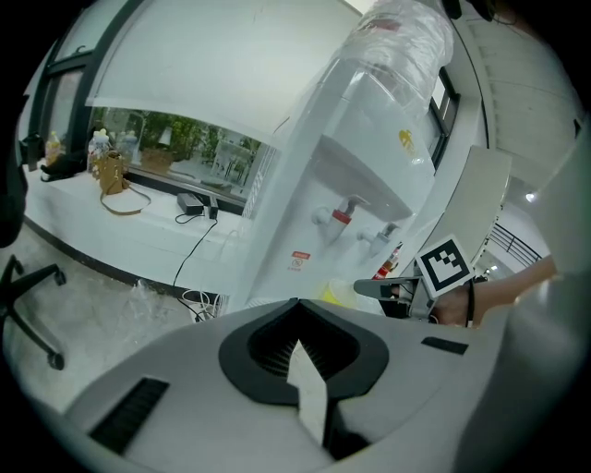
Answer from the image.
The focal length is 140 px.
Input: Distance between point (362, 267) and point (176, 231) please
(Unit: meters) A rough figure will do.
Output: Looks like 0.58m.
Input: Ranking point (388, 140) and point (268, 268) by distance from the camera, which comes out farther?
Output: That's point (268, 268).
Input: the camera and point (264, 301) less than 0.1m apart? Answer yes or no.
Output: No
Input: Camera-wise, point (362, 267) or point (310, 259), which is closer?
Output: Point (310, 259), I think.
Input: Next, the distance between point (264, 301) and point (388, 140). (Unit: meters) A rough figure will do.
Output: Best guess: 0.33m.
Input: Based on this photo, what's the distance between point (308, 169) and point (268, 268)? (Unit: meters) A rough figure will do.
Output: Looks like 0.17m.
